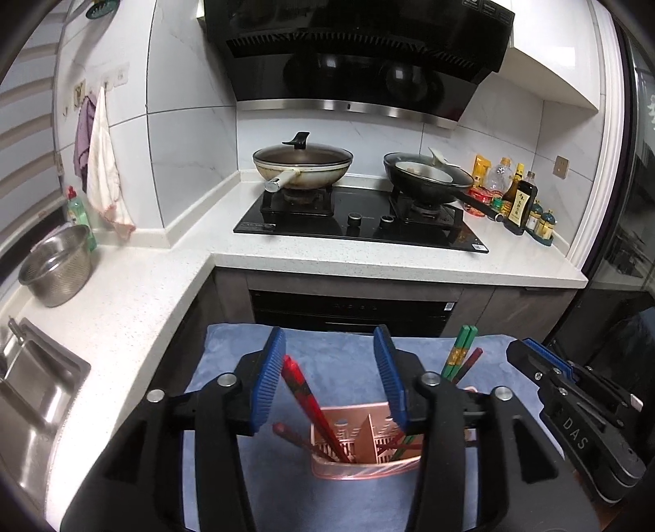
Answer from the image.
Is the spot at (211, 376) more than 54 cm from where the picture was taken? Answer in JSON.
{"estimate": false}
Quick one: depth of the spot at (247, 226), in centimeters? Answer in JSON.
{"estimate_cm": 68.7}
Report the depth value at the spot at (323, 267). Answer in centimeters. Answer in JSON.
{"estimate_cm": 59.3}
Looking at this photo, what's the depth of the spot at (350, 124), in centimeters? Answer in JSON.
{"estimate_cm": 91.5}
